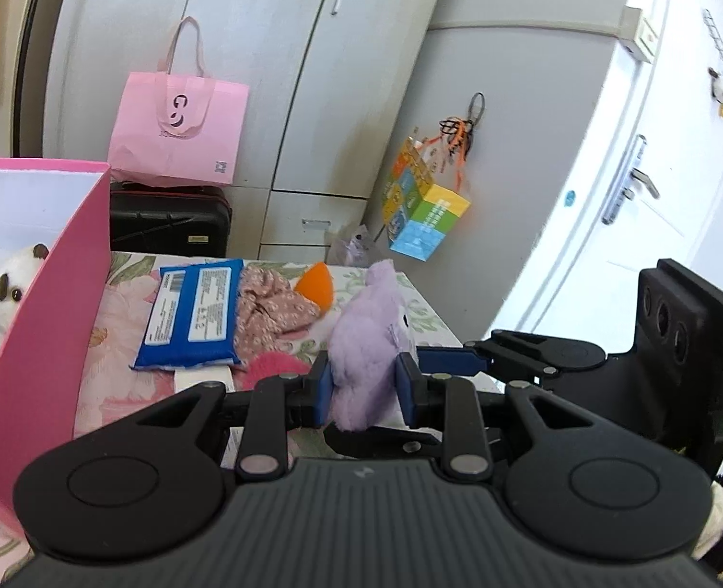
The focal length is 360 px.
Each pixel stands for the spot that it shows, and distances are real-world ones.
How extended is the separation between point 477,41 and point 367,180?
57.4cm

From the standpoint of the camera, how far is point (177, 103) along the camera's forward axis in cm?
66.1

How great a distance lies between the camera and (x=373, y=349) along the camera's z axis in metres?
0.140

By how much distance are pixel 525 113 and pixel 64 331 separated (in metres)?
0.813

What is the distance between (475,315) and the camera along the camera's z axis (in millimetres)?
764

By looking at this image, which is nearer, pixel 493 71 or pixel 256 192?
pixel 493 71

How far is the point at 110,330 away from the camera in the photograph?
24.4cm

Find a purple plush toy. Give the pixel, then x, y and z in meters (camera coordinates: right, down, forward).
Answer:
(365, 346), at (0.001, 0.020, 0.140)

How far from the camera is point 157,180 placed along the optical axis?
2.290 ft

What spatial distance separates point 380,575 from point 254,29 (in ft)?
3.284

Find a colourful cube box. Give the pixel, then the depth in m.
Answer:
[425, 216], 0.772 m

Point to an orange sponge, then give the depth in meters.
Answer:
(315, 286), 0.334 meters

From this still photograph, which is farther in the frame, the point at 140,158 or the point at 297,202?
the point at 297,202

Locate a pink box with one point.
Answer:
(46, 317)

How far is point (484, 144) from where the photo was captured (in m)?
0.738

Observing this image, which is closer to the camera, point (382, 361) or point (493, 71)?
point (382, 361)

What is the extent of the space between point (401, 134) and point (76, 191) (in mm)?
983

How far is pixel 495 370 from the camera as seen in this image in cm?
20.2

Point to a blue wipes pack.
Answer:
(192, 312)

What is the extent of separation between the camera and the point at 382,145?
42.52 inches

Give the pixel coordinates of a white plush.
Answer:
(15, 278)

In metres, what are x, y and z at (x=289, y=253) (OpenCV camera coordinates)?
(-0.243, -0.134, 1.185)

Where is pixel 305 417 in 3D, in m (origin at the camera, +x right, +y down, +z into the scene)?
(-0.017, 0.037, 0.102)
